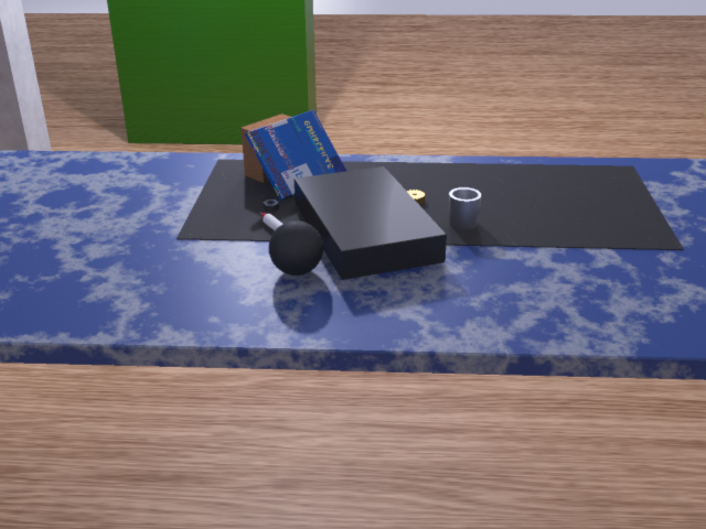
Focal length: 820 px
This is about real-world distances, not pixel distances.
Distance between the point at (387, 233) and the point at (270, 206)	21.8 cm
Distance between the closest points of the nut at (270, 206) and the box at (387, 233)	2.6 cm
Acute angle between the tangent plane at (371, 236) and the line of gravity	90 deg
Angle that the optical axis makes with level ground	30 deg
